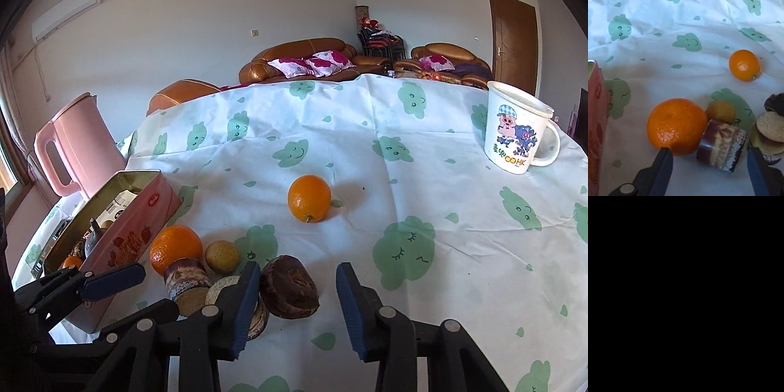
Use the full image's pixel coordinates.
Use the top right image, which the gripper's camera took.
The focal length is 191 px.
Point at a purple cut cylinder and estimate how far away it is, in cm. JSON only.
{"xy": [722, 148], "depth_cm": 12.4}
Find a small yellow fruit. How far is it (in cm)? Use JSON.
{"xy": [720, 111], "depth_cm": 16.0}
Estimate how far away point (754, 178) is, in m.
0.095
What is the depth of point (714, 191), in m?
0.128
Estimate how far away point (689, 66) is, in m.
0.237
